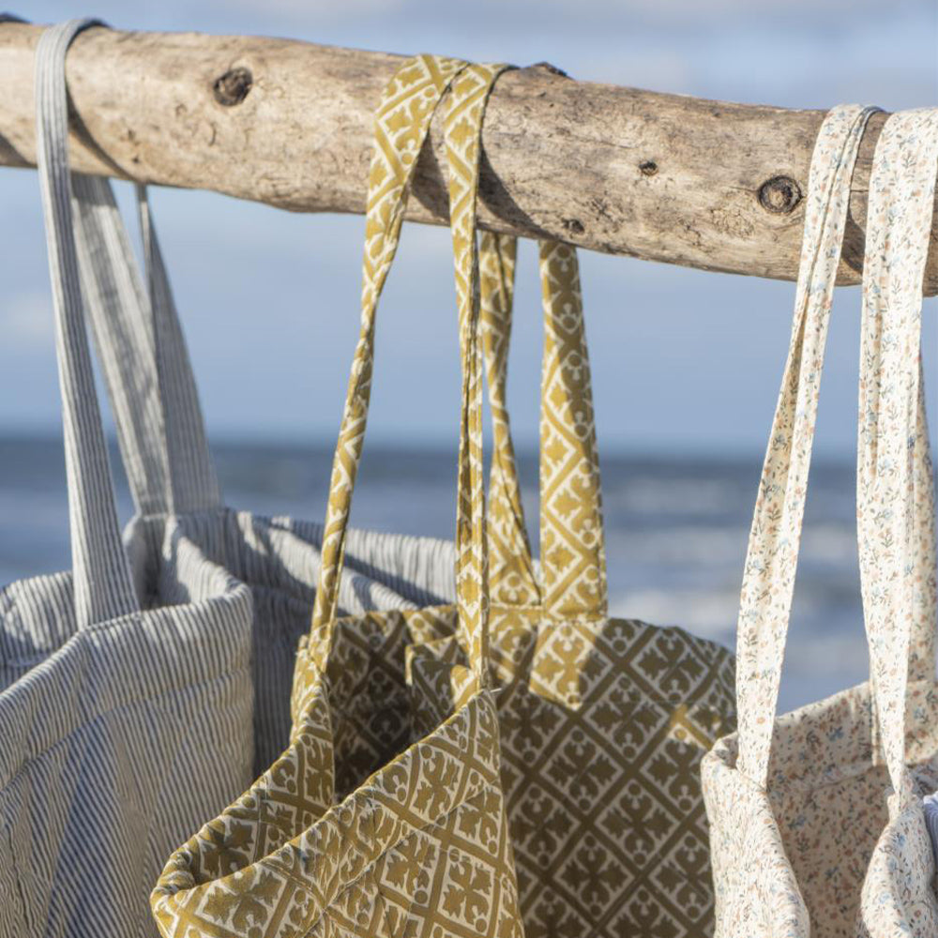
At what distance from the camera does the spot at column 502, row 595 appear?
Roughly 96 cm

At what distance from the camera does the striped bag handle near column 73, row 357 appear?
Roughly 88 cm

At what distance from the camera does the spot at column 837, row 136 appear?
Roughly 72 cm

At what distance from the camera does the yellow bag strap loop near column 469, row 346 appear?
Roughly 81 cm

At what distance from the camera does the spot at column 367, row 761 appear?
Roughly 90 cm

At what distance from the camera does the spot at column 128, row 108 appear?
Roughly 92 cm

